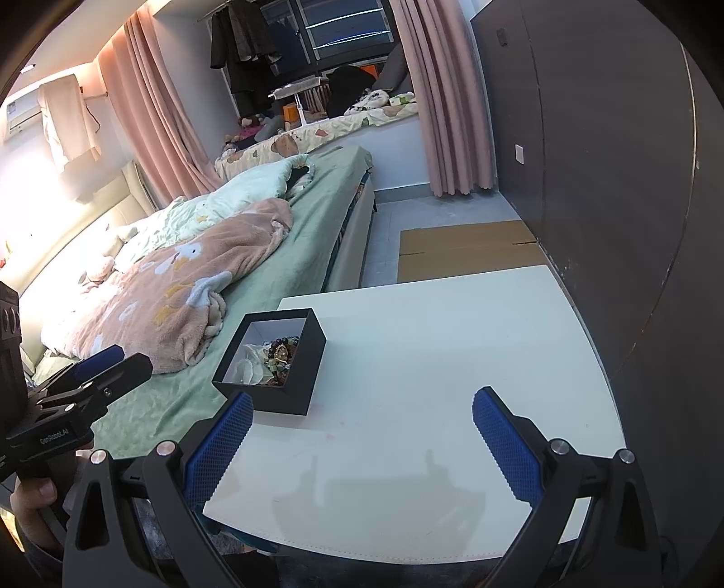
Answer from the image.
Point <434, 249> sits 126.8 cm from the camera.
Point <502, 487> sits 18.6 cm from the camera.
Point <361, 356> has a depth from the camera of 34.3 cm.
